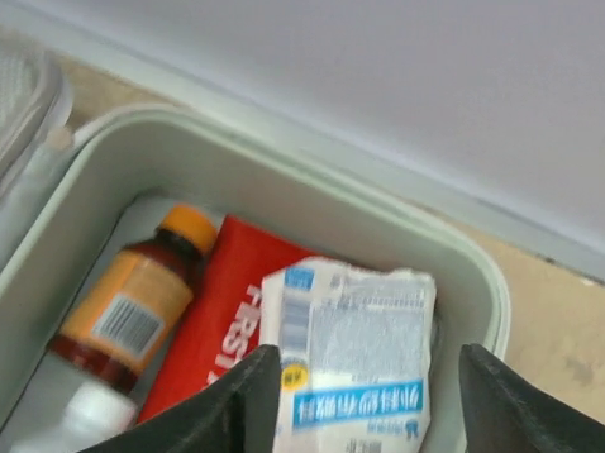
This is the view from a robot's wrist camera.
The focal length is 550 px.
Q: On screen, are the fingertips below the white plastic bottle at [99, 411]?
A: No.
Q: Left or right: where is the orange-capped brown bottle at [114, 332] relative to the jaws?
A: Should be left.
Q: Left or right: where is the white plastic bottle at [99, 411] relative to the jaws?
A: Should be left.
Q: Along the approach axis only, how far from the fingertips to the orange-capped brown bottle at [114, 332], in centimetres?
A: Around 6.7 centimetres to go.
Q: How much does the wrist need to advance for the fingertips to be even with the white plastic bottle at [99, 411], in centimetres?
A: 3.6 centimetres ahead.
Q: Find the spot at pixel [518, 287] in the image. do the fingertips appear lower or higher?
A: The fingertips are lower in the image.
